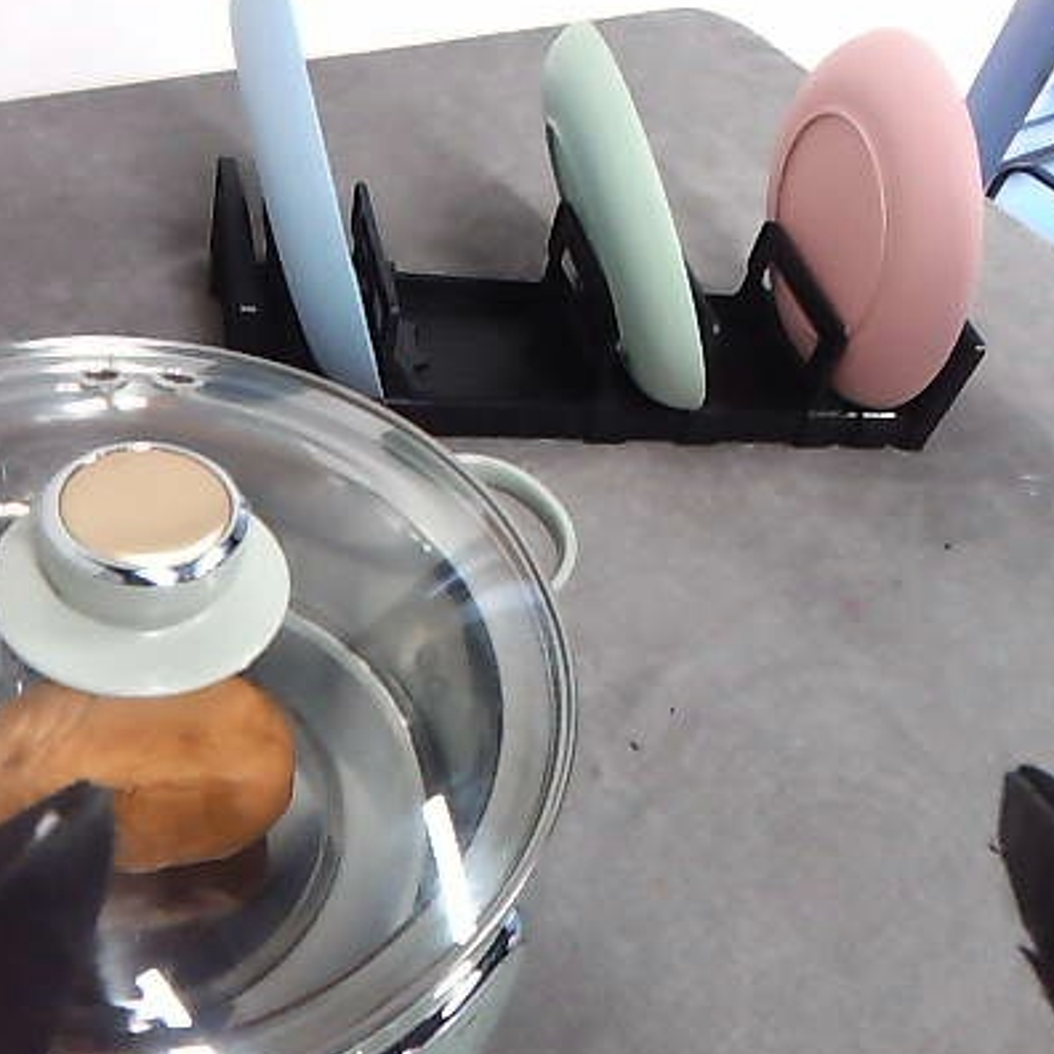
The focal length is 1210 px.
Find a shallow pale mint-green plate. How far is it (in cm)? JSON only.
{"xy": [602, 155], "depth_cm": 54.4}
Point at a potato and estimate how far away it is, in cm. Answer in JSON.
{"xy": [195, 767], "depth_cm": 35.2}
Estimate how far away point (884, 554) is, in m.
0.66
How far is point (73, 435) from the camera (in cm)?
39.2
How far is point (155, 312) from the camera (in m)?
0.63
